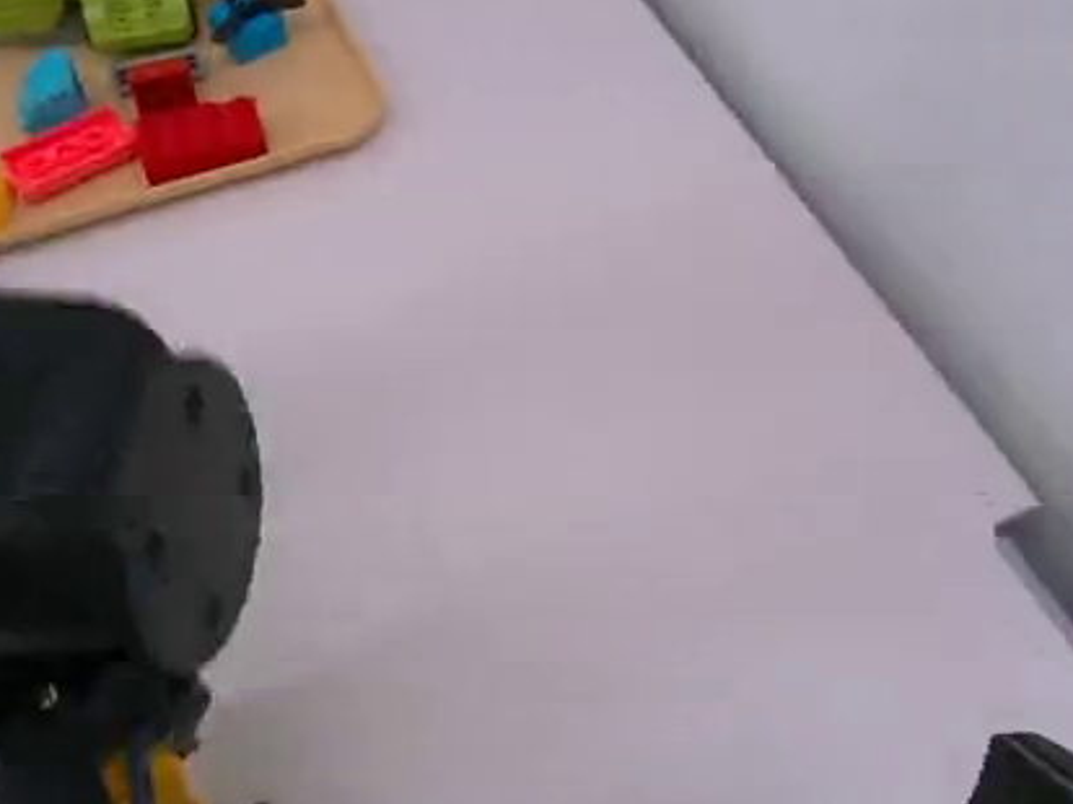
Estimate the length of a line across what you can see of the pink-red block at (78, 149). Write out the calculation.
Actual size ~ 6.5 cm
Endpoints: (12, 181), (129, 125)
Size in the image = sqrt((129 - 12)**2 + (181 - 125)**2) = 130 px
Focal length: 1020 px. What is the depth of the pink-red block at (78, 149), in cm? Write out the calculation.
Depth = focal length * actual size / size in the image = 1020 * 6.5 / 130 = 51.0 cm
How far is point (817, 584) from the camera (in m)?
0.43
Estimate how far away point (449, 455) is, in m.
0.45
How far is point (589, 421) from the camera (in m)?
0.47
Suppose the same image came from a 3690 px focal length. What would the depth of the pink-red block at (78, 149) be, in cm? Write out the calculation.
Depth = focal length * actual size / size in the image = 3690 * 6.5 / 130 = 184.5 cm
